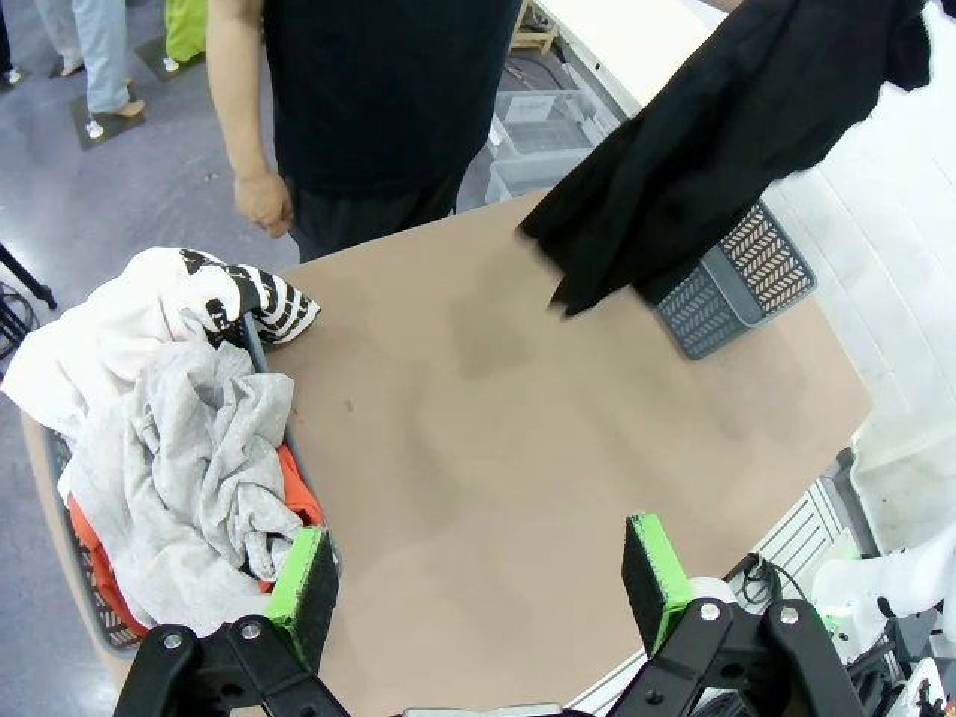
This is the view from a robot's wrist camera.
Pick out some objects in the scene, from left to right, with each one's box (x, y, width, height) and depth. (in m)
- white patterned cloth: [1, 248, 319, 200]; 0.389 m
- gray plastic basket: [45, 314, 297, 346]; 0.328 m
- gray cloth: [66, 341, 236, 295]; 0.343 m
- orange cloth: [69, 444, 255, 194]; 0.394 m
- clear plastic bin: [485, 151, 104, 54]; 1.822 m
- clear plastic bin: [488, 90, 118, 70]; 2.171 m
- gray plastic basket: [657, 203, 159, 155]; 0.784 m

